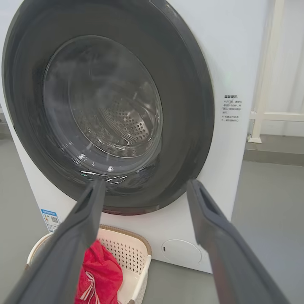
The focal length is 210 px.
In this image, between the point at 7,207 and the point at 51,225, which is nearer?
the point at 51,225

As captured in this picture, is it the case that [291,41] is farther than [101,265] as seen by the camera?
Yes

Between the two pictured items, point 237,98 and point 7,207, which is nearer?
point 237,98

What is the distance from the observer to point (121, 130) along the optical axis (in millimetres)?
478

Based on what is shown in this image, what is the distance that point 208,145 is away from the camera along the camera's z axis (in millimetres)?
345

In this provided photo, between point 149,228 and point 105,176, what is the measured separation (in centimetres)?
18.1

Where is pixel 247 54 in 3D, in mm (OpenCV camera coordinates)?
(145, -148, 318)

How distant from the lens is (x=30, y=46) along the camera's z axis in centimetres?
38.1

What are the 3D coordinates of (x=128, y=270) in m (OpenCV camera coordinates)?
(-0.065, 0.327, 0.561)

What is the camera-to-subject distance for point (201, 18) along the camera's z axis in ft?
1.029

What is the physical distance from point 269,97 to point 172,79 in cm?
98.4

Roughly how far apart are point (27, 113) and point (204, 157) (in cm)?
40.6

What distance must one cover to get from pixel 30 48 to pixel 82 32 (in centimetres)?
12.0

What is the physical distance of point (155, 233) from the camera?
53.6 centimetres

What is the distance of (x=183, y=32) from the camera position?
11.22 inches

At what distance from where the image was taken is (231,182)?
1.351 ft

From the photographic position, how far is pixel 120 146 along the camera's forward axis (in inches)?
19.51
